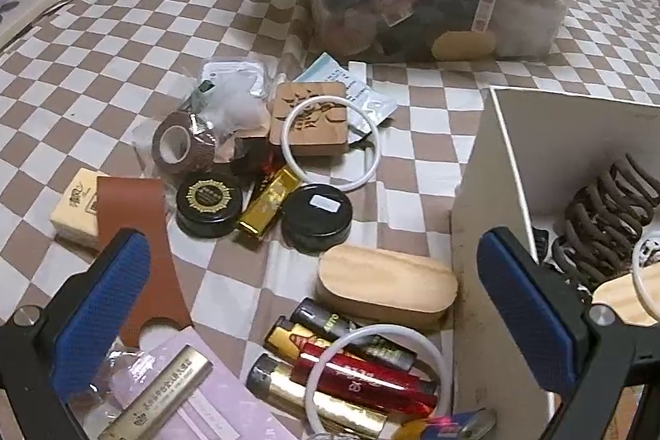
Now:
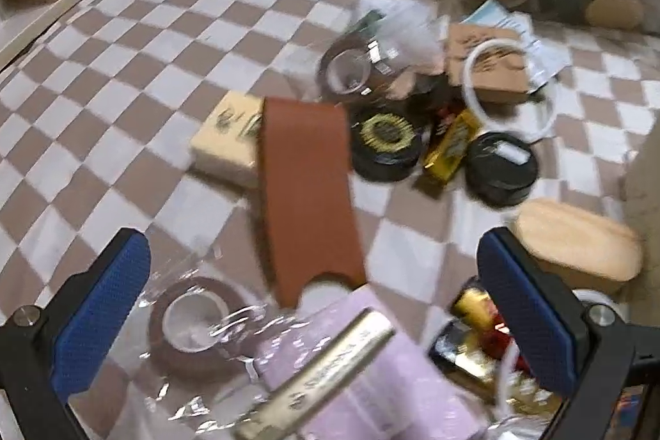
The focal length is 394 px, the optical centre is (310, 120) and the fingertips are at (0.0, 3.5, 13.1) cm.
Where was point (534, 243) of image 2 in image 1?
[335, 286]
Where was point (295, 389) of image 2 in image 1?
[137, 409]
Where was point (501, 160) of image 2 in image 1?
[315, 210]
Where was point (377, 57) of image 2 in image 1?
[197, 130]
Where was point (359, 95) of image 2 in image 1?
[185, 164]
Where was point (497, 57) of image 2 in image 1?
[319, 113]
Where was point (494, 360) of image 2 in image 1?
[301, 386]
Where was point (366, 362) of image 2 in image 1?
[191, 389]
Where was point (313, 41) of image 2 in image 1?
[158, 112]
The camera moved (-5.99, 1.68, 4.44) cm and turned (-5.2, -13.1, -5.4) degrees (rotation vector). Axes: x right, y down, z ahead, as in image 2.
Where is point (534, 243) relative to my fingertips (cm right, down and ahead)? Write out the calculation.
Same point in image 1: (335, 286)
Lens distortion: too large to triangulate
Estimated depth ≈ 17.3 cm
Right of the camera ≈ 11.6 cm
Down from the camera ≈ 6.4 cm
Offset = (right, down, depth) - fingertips = (11.6, 6.4, 17.3) - (0.0, 3.5, 13.1) = (11.6, 2.9, 4.2) cm
Would the fingertips close on that exact spot? no
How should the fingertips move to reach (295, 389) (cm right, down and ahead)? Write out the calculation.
Same point in image 1: (137, 409)
Lens distortion: too large to triangulate
Estimated depth ≈ 13.6 cm
Right of the camera ≈ -0.6 cm
Down from the camera ≈ 11.2 cm
Offset = (right, down, depth) - fingertips = (-0.6, 11.2, 13.6) - (0.0, 3.5, 13.1) = (-0.6, 7.7, 0.5) cm
Would the fingertips close on that exact spot? no
